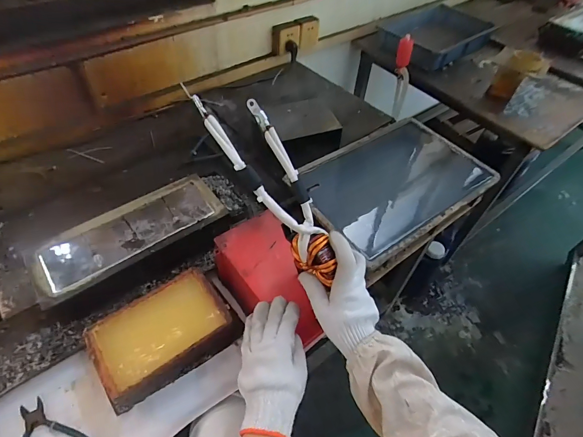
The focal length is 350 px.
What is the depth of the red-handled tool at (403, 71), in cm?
129.5
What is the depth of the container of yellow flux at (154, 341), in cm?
57.1
